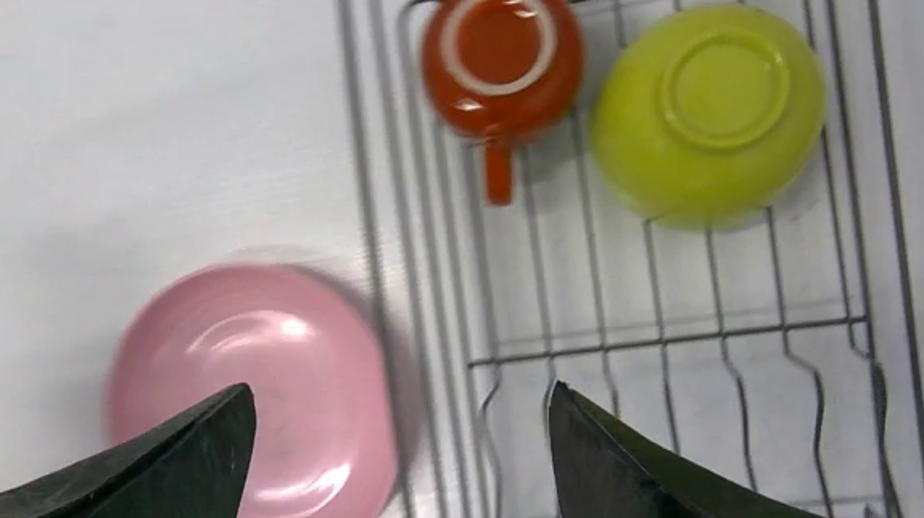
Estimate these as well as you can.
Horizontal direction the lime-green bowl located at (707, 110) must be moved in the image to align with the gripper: left.
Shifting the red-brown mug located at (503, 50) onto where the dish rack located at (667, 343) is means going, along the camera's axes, 10 centimetres to the right, 14 centimetres down and 7 centimetres forward.
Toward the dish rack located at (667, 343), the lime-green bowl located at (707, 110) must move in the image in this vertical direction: down.
